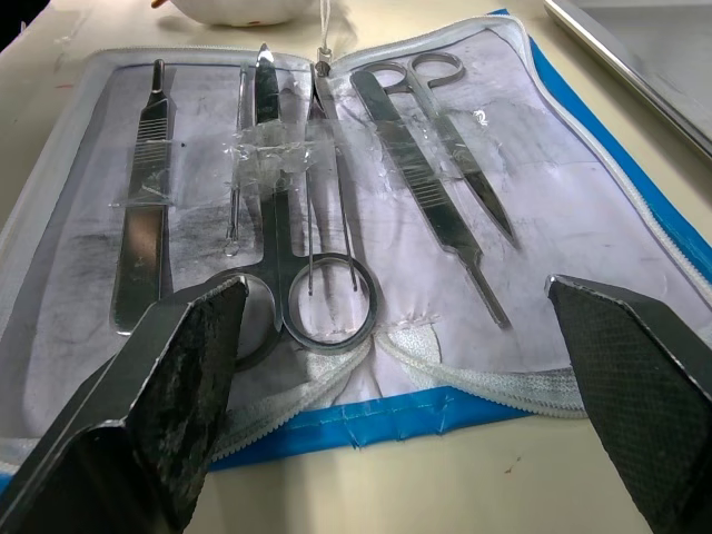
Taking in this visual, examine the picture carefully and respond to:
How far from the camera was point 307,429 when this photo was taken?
0.089 m

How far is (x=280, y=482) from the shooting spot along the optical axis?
8.2 cm

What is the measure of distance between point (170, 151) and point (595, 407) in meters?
0.136

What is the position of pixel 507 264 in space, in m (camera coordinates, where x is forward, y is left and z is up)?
(0.114, -0.040, 0.000)

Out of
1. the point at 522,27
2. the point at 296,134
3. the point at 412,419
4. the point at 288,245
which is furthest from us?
the point at 522,27

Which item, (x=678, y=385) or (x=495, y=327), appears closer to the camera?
(x=678, y=385)

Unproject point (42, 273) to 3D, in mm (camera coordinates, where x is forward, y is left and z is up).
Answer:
(112, 81, -2)

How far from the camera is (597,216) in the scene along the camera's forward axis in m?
0.123

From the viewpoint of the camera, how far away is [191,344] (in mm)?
70

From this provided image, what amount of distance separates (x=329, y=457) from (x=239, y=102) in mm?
127

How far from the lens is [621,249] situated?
11.4 cm

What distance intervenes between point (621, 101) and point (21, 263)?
215mm

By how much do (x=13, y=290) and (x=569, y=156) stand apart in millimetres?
166

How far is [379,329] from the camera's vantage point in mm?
100

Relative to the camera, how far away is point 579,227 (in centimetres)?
12.2

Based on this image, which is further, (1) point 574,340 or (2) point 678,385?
(1) point 574,340

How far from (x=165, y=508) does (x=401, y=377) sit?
0.165ft

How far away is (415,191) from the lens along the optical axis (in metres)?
0.131

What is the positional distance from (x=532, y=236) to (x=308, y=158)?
0.239 ft

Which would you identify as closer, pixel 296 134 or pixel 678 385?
pixel 678 385

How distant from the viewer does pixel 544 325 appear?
10.0cm

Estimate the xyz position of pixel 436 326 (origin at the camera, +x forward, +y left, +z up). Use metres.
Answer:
(0.102, -0.019, -0.015)

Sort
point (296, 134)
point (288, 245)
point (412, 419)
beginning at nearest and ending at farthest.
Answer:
1. point (412, 419)
2. point (288, 245)
3. point (296, 134)
